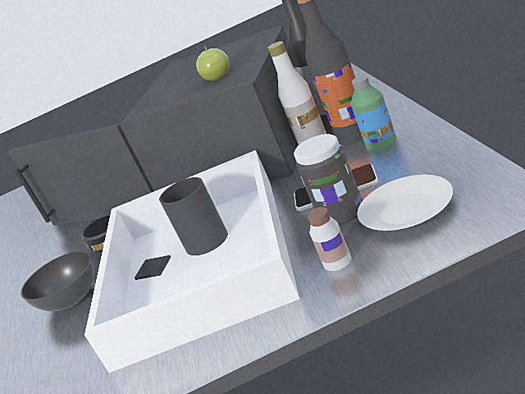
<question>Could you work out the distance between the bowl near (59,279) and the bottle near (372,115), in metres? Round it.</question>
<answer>0.6 m.</answer>
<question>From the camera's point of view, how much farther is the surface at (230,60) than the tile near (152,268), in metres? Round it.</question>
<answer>0.2 m.</answer>
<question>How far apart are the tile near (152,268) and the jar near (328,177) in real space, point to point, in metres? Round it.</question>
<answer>0.4 m.</answer>
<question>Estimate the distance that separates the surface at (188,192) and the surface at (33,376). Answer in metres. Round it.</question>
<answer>0.4 m.</answer>
